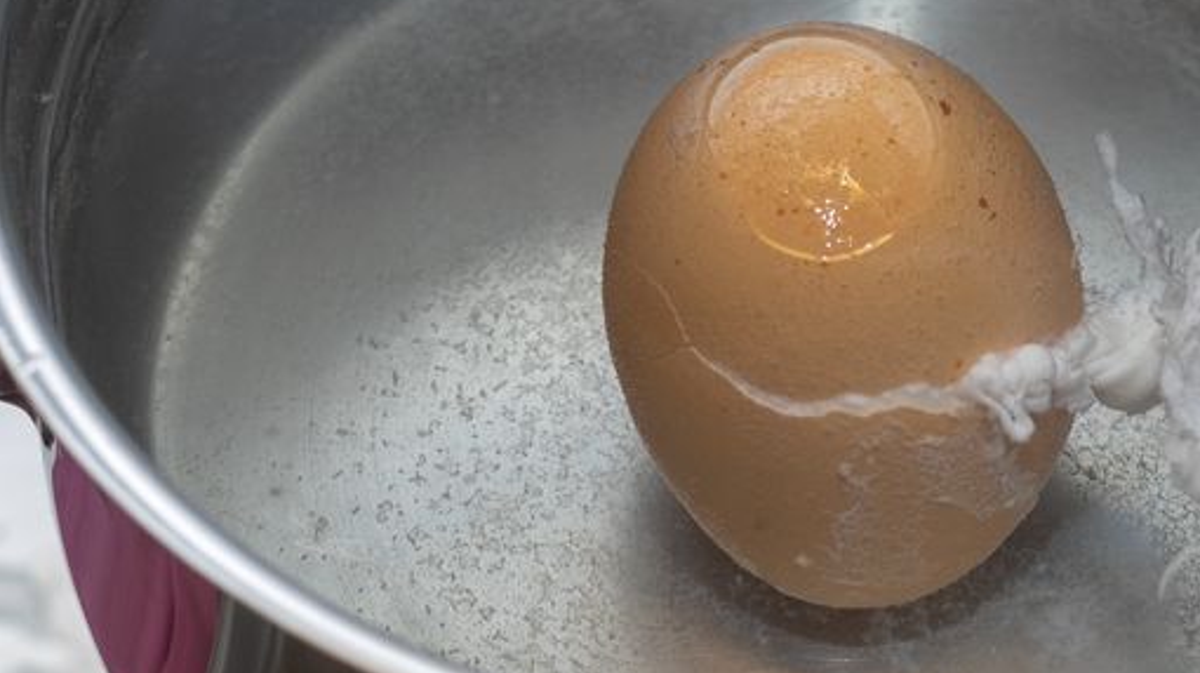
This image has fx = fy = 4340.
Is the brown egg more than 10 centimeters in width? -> no
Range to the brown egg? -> 39.3 centimeters
